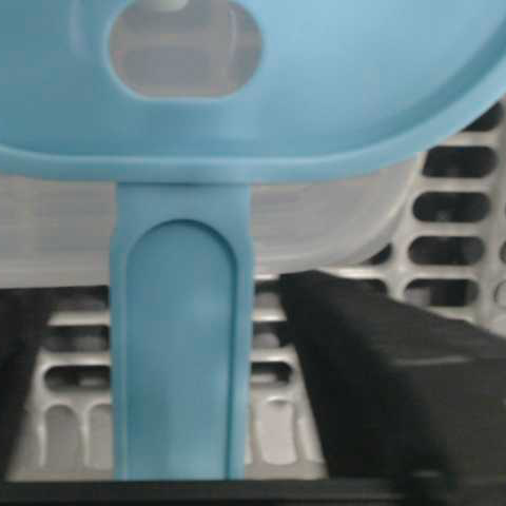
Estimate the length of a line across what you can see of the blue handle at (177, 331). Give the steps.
Physical span: about 2.4 cm
Edges: (111, 331), (250, 331)
Span in the image = 250 - 111 = 139 px
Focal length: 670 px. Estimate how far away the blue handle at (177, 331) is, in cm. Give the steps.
Distance = focal length * physical span / span in the image = 670 * 2.4 / 139 = 11.6 cm
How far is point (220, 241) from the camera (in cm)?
11.8
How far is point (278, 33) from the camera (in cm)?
10.6
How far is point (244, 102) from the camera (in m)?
0.108
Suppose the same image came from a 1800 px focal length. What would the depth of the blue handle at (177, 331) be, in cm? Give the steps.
Distance = focal length * physical span / span in the image = 1800 * 2.4 / 139 = 31.1 cm
